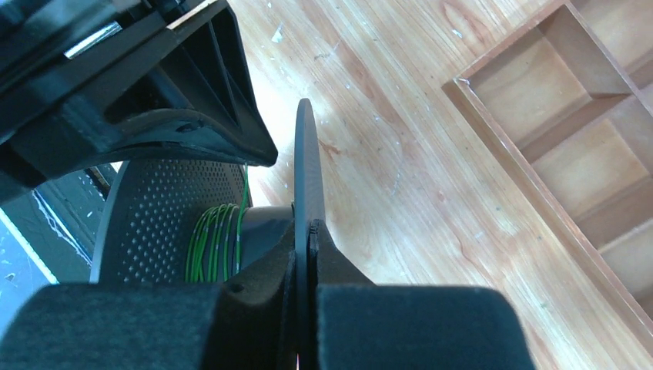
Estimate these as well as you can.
From the viewpoint of this photo, the surface at (x=647, y=243) is 11.2 in away.
The distance of the surface at (x=647, y=243) from the surface at (x=527, y=212) is about 3.9 in.
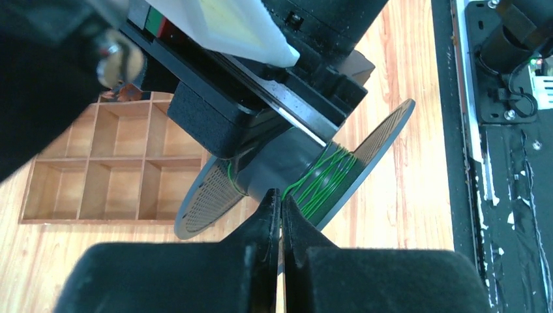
From the viewpoint of this photo, the surface at (x=252, y=200) is 15.7 in away.
The distance of the surface at (x=252, y=200) from the surface at (x=516, y=130) is about 14.8 in.
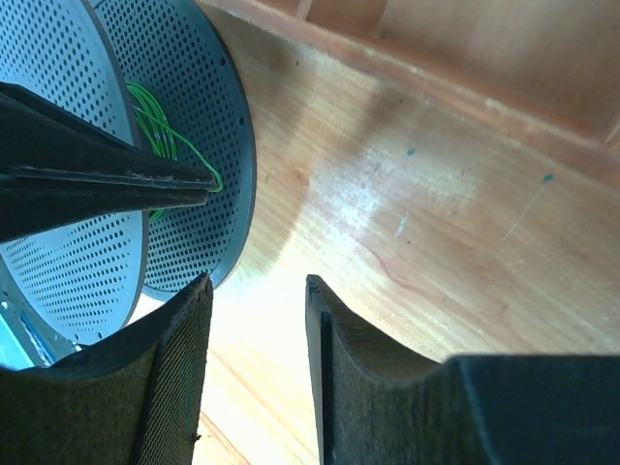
From the viewpoint of this photo, the surface at (x=69, y=231) is 7.6 in away.
The distance of the surface at (x=552, y=321) from the surface at (x=29, y=328) is about 20.4 in.
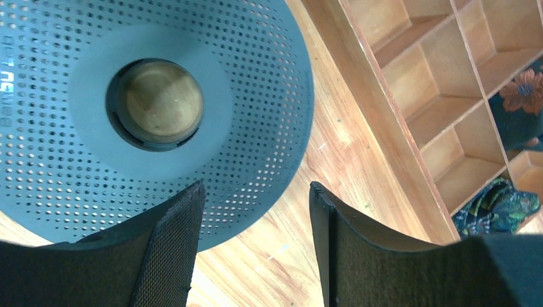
From the viewpoint of this photo, the surface at (x=330, y=201) is 4.3 in away.
The distance of the surface at (x=330, y=201) from the surface at (x=125, y=32) is about 5.4 in.
